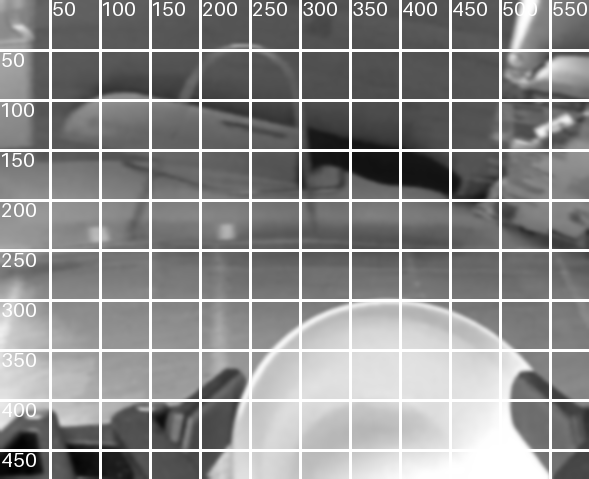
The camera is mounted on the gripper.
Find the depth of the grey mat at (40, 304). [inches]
12.9 inches
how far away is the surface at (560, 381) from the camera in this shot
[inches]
12.7 inches
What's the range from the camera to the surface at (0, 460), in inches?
3.1 inches
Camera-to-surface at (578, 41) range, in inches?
16.0 inches
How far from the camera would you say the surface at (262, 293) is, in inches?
13.9 inches
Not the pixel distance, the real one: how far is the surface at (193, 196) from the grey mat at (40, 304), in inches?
5.8 inches
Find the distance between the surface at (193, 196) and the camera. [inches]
16.1 inches
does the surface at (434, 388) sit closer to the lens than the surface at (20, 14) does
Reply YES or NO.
YES
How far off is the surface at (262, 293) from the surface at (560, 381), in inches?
8.6 inches
